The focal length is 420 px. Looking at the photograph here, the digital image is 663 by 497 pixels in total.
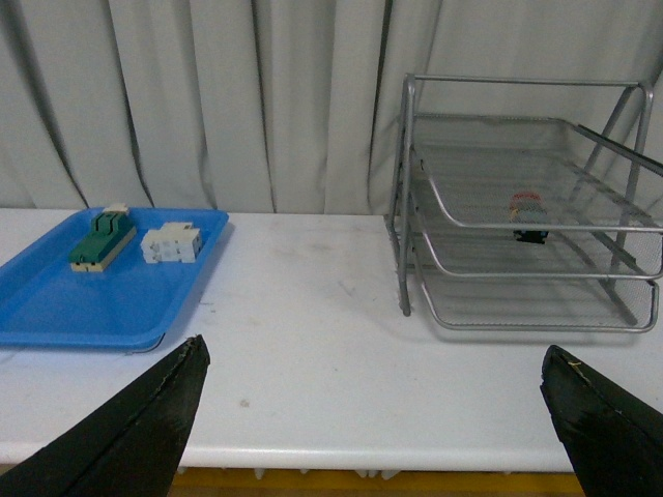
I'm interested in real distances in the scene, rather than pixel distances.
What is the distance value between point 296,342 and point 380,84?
398mm

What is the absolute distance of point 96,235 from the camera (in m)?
0.644

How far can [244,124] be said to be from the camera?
64.0 centimetres

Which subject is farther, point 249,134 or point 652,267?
point 249,134

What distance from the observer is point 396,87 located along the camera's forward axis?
24.01 inches

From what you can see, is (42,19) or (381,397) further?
(42,19)

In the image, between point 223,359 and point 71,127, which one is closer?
point 223,359

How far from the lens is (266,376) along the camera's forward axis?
42.6 cm

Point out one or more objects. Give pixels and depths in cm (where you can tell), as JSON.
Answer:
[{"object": "white terminal block", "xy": [171, 243], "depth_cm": 60.3}, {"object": "green-and-cream component", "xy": [102, 241], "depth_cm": 62.8}, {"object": "rack", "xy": [406, 207], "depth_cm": 51.1}, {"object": "blue tray", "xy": [62, 312]}, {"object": "button", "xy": [527, 216]}]

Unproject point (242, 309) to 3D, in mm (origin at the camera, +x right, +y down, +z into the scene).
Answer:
(-111, 68, 522)

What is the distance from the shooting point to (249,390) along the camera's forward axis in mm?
408

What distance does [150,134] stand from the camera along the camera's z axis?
65.2 centimetres

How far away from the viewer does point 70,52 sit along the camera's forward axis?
59.2 centimetres

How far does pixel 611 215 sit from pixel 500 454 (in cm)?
34.4

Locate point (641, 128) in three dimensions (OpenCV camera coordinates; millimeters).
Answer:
(384, -156, 507)

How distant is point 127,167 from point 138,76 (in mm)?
157

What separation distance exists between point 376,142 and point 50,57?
0.497 meters

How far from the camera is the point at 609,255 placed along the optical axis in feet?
1.839
